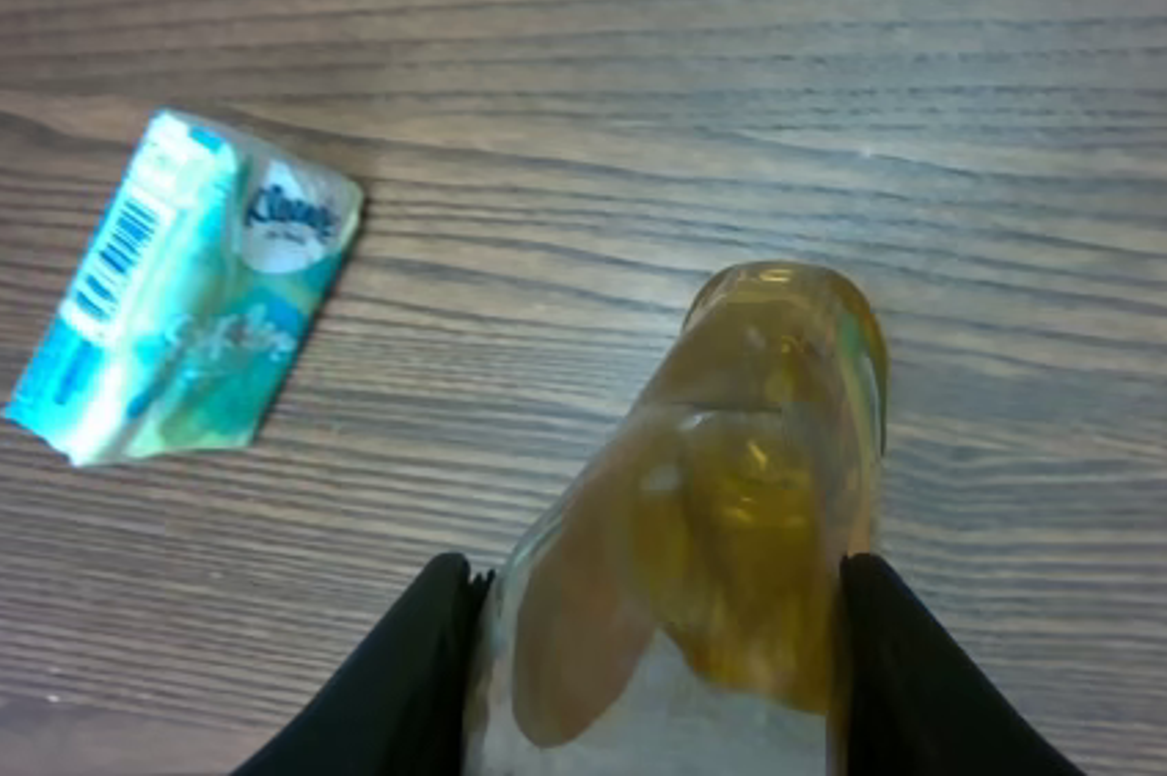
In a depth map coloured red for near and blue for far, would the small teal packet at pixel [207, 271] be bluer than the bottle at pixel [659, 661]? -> Yes
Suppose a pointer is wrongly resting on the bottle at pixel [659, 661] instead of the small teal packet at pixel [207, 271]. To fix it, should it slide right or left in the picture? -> Left
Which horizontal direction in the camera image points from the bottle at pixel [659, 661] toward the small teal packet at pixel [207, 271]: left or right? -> Left
